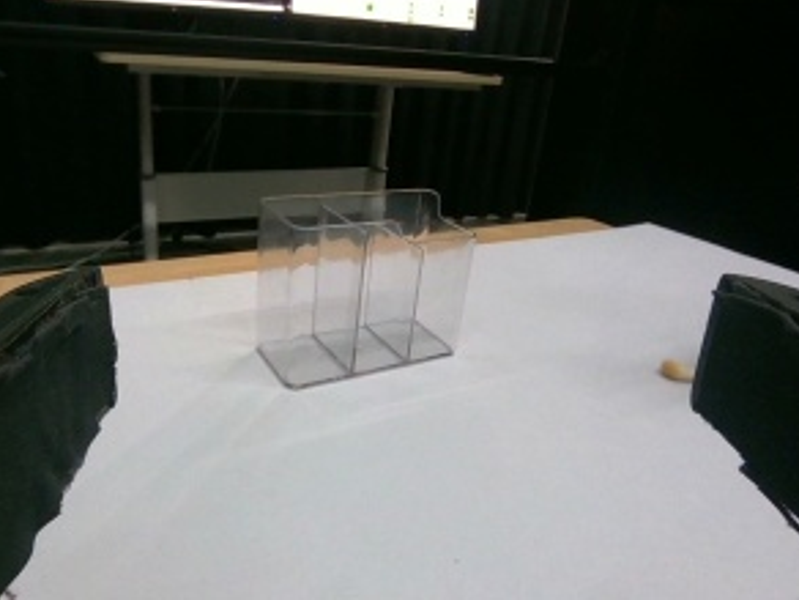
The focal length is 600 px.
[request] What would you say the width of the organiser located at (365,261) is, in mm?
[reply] 133 millimetres.
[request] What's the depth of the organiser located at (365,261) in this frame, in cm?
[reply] 34.1 centimetres.
